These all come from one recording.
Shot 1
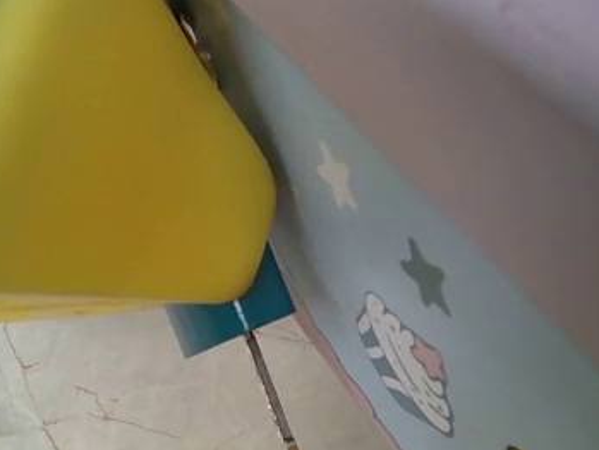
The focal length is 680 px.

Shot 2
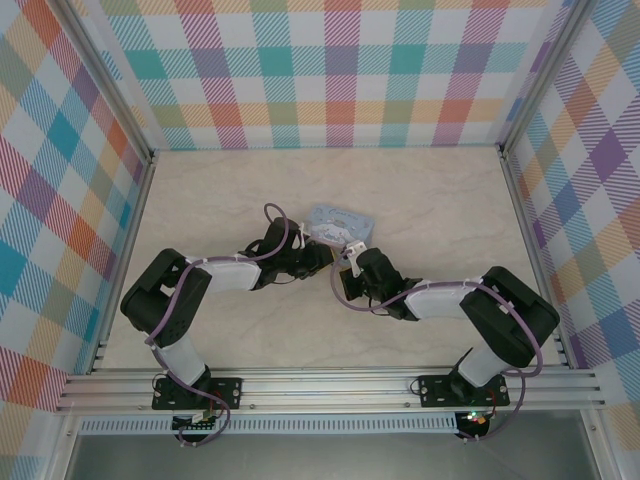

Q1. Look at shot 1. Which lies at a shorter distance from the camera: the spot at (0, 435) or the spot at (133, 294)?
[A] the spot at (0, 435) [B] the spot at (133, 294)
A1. [B] the spot at (133, 294)

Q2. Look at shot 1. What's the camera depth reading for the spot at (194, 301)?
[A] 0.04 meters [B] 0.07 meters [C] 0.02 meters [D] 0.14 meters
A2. [B] 0.07 meters

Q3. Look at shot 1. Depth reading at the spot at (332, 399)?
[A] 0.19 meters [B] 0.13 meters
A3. [B] 0.13 meters

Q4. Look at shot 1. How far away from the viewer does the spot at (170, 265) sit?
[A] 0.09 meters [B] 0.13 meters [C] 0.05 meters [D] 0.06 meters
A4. [D] 0.06 meters

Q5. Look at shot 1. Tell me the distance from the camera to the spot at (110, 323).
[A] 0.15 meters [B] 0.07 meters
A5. [A] 0.15 meters

